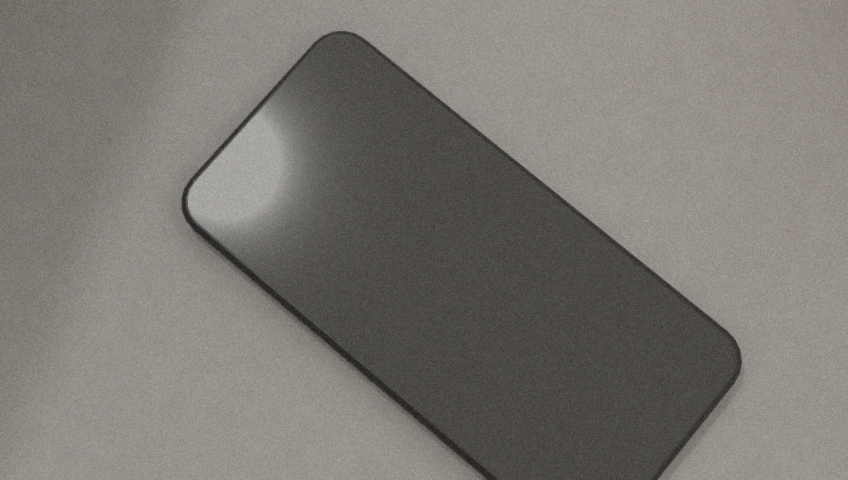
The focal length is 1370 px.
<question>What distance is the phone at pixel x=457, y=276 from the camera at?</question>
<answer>36.4 centimetres</answer>
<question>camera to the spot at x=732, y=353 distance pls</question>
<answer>36.0 centimetres</answer>
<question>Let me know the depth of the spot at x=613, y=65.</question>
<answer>38.5 centimetres</answer>
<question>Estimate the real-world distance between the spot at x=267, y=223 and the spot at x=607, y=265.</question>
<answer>9.1 centimetres</answer>
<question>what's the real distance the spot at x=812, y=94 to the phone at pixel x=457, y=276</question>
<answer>11.3 centimetres</answer>
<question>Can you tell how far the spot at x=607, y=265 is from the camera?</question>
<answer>36.5 centimetres</answer>
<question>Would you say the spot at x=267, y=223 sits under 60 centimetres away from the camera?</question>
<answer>yes</answer>
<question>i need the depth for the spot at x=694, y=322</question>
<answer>36.2 centimetres</answer>
